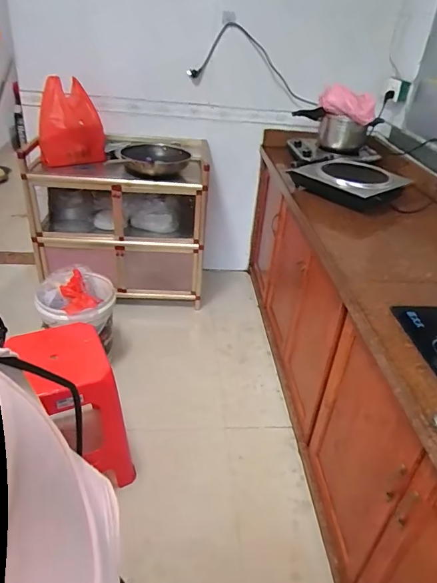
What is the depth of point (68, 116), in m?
1.64
